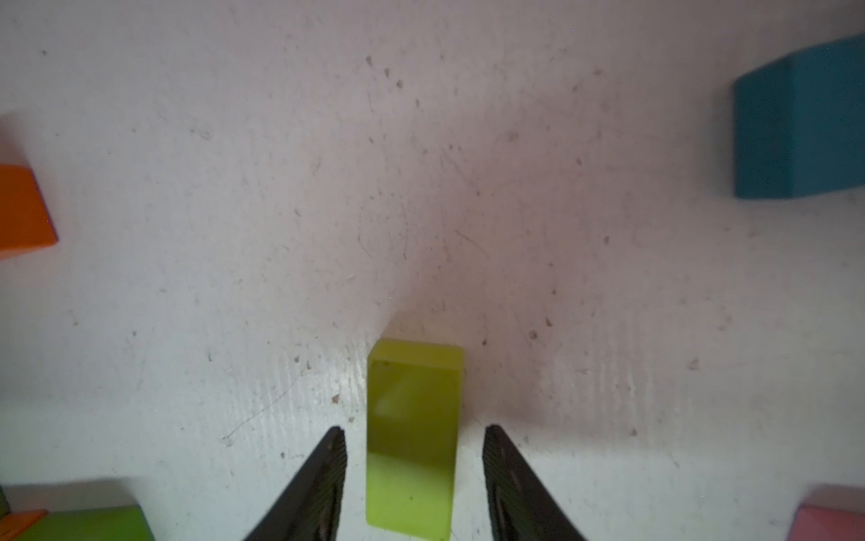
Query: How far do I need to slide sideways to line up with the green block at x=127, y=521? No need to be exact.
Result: 13 cm to the left
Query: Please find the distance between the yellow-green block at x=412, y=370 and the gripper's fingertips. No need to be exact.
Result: 2 cm
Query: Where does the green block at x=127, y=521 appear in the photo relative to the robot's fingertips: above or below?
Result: below
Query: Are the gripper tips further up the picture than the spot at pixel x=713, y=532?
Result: yes
